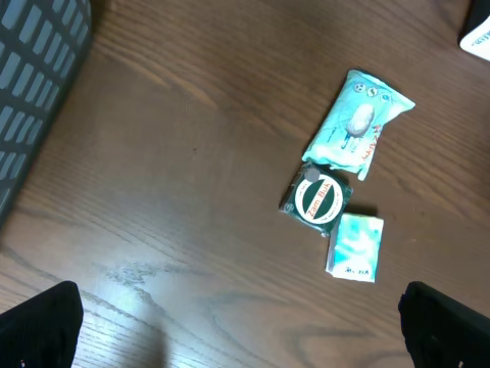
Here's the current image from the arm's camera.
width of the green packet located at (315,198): 6.7cm
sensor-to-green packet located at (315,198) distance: 37.8cm
